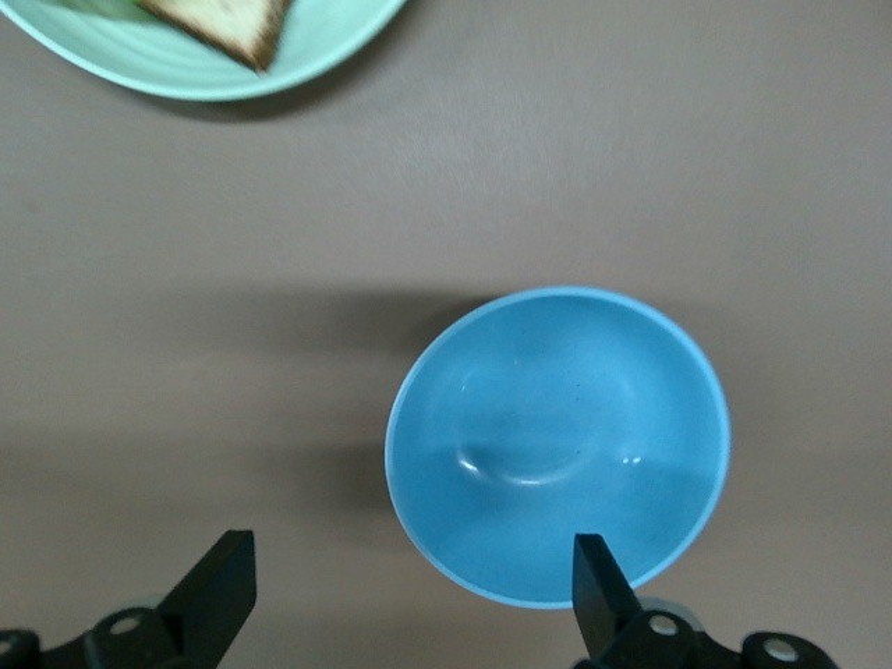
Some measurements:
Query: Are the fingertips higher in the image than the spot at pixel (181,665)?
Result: Yes.
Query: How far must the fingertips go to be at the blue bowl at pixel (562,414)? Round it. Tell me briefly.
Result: About 11 centimetres.
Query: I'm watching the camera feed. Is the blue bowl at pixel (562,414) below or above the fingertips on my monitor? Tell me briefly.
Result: The blue bowl at pixel (562,414) appears above the fingertips in the photo.
